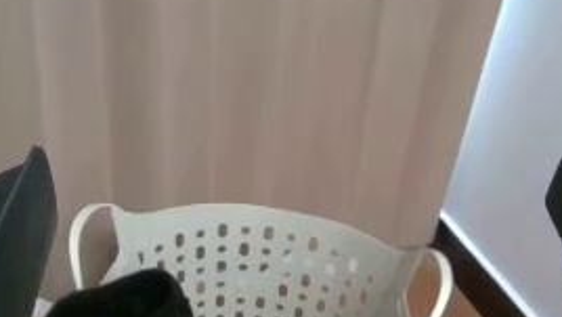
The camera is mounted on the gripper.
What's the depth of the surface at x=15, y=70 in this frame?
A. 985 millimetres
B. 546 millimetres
A. 985 millimetres

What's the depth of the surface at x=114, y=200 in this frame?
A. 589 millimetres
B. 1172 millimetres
B. 1172 millimetres

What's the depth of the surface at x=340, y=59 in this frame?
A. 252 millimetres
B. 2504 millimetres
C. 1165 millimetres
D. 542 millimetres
C. 1165 millimetres

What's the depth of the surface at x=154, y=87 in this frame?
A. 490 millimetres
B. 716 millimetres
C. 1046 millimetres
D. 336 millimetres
C. 1046 millimetres

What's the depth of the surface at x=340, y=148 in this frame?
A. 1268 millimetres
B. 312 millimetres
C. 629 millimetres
A. 1268 millimetres

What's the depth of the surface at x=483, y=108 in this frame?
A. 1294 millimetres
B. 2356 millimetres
A. 1294 millimetres

